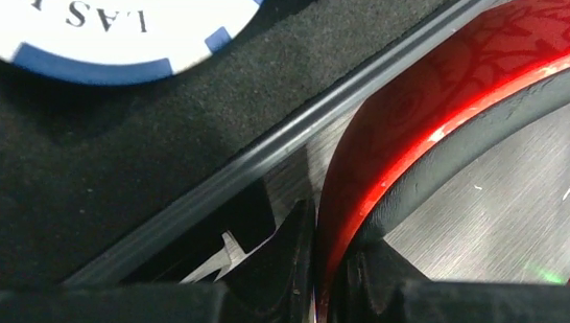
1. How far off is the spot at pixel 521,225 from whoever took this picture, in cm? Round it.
26 cm
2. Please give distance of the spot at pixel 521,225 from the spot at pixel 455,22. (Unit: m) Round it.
0.24 m
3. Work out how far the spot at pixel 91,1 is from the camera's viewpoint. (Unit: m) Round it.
0.04 m
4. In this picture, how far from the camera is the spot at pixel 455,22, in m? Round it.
0.07 m
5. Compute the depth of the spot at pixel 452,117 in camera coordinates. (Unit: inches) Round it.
3 in
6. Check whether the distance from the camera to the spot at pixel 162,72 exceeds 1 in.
Yes
